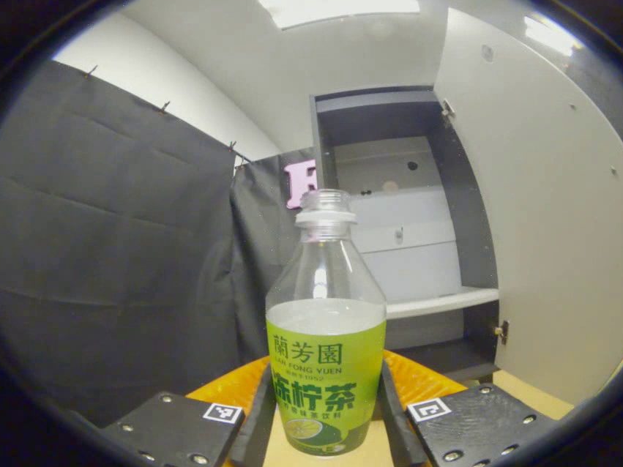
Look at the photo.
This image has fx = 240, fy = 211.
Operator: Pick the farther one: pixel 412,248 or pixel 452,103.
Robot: pixel 412,248
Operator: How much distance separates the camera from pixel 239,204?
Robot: about 101.5 centimeters
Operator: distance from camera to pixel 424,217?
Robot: about 68.1 centimeters
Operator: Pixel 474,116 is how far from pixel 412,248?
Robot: about 47.2 centimeters
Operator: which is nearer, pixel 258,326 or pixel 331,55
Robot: pixel 258,326
